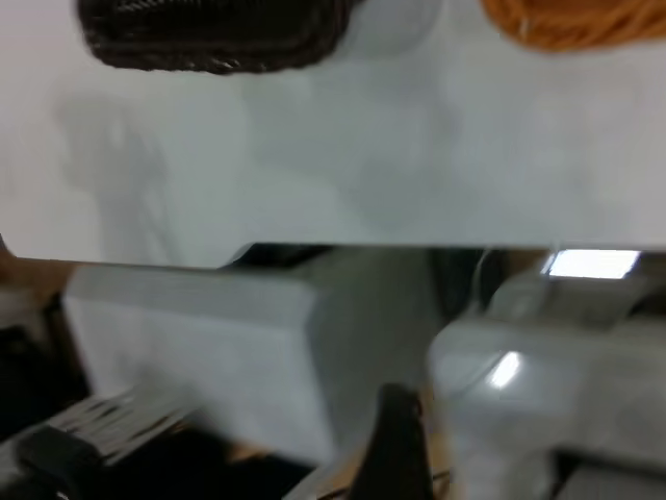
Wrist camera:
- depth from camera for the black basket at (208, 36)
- 43.1 centimeters
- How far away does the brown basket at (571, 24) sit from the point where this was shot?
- 26.1 centimeters
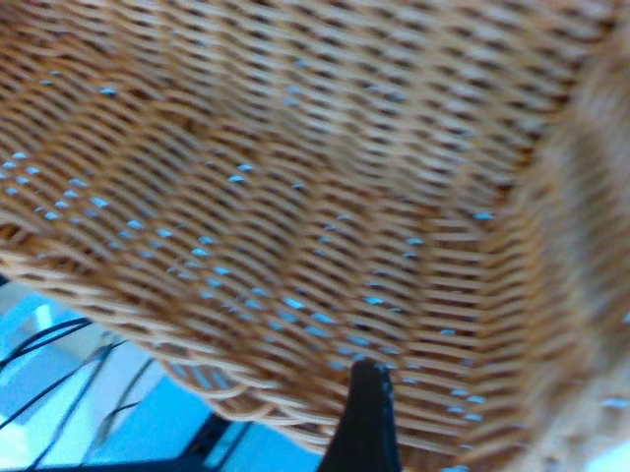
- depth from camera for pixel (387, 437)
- 9.6 centimeters
